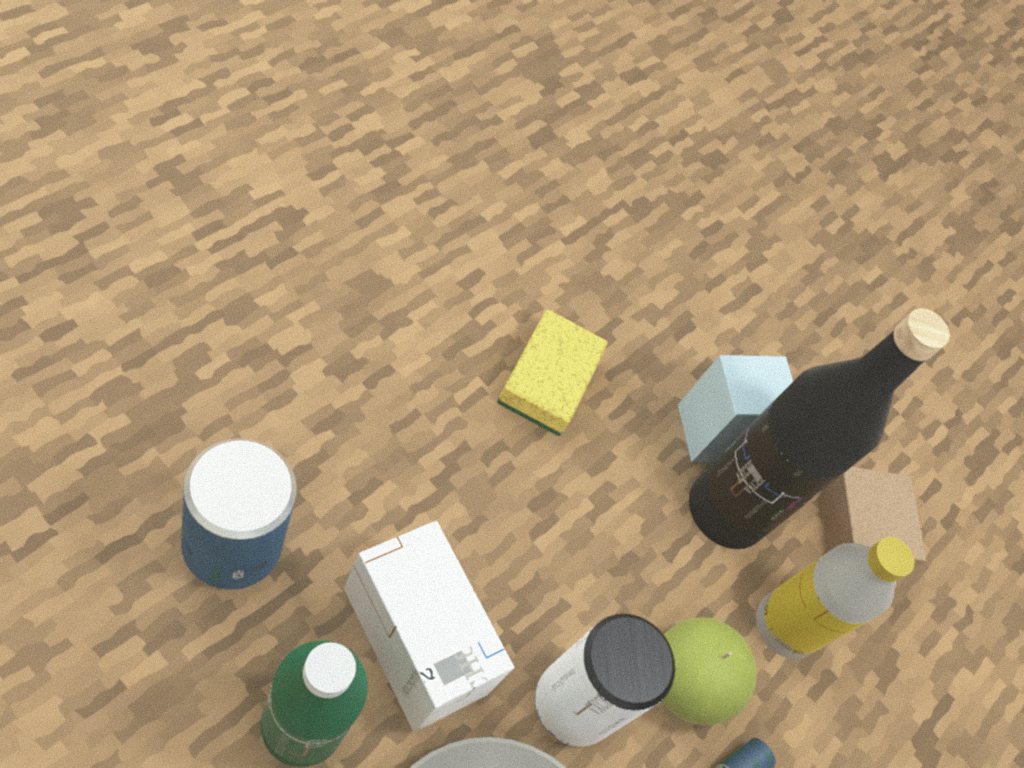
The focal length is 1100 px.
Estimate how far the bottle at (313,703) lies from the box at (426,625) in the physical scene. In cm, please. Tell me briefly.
Just about 11.5 cm.
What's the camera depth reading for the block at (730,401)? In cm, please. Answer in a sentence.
It's about 91.3 cm away.
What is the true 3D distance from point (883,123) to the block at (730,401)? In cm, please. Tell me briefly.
Roughly 55.6 cm in a straight line.
